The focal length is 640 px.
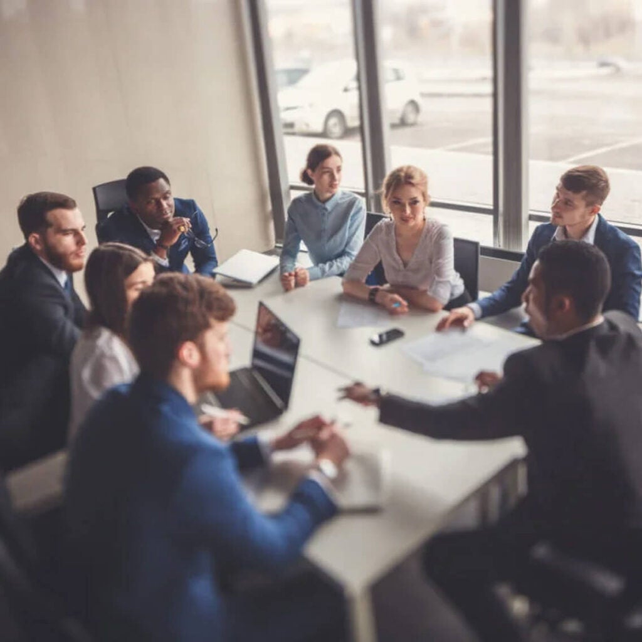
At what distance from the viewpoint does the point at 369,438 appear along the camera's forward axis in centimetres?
174

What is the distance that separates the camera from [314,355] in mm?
2250

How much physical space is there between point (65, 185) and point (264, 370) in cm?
318

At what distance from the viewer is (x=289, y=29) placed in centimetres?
502

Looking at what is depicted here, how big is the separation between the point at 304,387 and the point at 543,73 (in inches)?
109

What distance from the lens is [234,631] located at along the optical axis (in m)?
1.28

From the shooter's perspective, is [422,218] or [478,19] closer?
[422,218]

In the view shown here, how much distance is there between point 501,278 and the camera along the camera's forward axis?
13.5ft

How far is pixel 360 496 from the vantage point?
1463mm

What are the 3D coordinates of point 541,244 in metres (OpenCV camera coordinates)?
(0.99, -0.34, 2.85)

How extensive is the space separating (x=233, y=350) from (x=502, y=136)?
2.46m

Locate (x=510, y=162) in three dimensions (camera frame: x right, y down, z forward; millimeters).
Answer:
(1174, -980, 3947)

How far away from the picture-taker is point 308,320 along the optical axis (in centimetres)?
260

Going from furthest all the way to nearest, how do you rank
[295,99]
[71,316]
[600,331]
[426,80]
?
1. [295,99]
2. [426,80]
3. [71,316]
4. [600,331]

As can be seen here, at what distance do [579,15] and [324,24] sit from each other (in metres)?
1.89

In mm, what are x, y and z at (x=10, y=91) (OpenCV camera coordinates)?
(-2043, -1514, 4203)

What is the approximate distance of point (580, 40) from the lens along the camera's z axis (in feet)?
11.9

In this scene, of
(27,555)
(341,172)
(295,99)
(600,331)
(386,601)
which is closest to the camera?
(27,555)

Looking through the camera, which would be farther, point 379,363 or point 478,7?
point 478,7

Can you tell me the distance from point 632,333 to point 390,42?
346cm

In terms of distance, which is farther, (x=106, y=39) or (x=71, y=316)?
(x=106, y=39)

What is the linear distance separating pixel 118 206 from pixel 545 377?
3.06 m

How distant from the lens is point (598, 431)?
4.73 feet
